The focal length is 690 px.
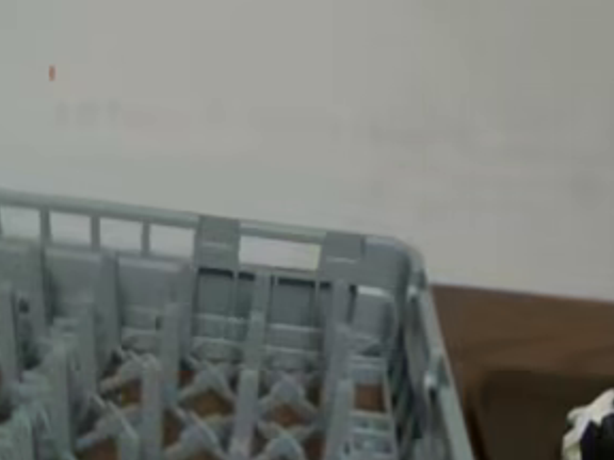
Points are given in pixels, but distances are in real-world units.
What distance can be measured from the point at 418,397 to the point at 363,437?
6.0 centimetres

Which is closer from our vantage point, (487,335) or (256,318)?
(256,318)

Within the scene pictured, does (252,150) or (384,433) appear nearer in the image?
(384,433)

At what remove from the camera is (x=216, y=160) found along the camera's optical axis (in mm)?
613

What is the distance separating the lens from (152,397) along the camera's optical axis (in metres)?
0.429

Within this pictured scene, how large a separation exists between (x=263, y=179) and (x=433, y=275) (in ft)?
0.616

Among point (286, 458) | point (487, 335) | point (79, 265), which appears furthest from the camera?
point (487, 335)

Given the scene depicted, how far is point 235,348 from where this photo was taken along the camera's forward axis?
20.47 inches

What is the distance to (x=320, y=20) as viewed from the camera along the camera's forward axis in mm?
558

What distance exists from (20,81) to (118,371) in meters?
0.275

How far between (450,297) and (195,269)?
249mm

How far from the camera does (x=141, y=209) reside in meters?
0.519

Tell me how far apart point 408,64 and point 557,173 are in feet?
0.550

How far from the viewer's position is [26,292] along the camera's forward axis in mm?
522

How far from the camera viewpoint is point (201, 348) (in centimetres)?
51.7

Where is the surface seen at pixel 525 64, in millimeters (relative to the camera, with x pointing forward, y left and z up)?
(577, -178, 136)

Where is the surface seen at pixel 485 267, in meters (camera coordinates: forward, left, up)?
(0.665, -0.166, -0.035)

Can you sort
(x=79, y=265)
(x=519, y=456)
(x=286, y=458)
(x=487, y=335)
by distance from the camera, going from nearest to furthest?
1. (x=286, y=458)
2. (x=519, y=456)
3. (x=79, y=265)
4. (x=487, y=335)

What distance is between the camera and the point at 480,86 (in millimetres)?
584

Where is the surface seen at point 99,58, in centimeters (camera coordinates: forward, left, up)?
(57.0, 17.6, 14.5)

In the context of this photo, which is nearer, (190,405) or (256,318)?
(190,405)

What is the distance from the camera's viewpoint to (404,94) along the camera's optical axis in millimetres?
587

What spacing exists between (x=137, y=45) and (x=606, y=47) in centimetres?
38.3
